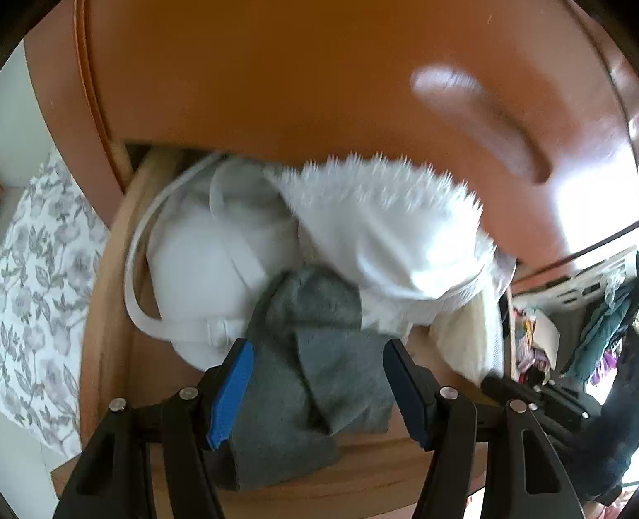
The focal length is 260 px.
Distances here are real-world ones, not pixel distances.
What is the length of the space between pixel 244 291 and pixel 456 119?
13.7cm

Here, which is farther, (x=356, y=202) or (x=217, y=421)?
(x=356, y=202)

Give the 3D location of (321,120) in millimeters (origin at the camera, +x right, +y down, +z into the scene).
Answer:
(1, -61, 99)

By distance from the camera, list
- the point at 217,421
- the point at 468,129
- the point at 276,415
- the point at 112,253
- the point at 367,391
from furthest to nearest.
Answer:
the point at 367,391, the point at 276,415, the point at 112,253, the point at 468,129, the point at 217,421

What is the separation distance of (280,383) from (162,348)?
0.098m

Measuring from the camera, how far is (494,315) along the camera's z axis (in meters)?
0.177

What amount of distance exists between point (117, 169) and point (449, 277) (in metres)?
0.214

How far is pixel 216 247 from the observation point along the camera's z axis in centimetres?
13.8

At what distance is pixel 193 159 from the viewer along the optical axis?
201 mm

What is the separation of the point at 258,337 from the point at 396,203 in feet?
0.326

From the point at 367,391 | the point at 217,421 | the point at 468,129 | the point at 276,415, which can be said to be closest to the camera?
the point at 217,421

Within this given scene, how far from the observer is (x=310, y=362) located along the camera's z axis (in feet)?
0.467

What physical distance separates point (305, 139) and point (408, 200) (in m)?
0.055

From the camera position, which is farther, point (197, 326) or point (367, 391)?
point (367, 391)

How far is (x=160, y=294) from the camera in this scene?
0.138m

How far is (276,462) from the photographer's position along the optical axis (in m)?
0.129

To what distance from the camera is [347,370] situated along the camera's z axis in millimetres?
154

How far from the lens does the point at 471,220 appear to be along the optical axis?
113 millimetres

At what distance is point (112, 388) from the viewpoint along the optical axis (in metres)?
0.106

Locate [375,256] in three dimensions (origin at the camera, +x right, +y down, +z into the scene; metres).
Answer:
(0.027, -0.001, 0.118)

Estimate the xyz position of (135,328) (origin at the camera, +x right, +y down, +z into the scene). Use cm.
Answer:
(-14.1, 5.0, 15.1)

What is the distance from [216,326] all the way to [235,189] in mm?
102

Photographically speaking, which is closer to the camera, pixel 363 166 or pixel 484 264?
pixel 363 166
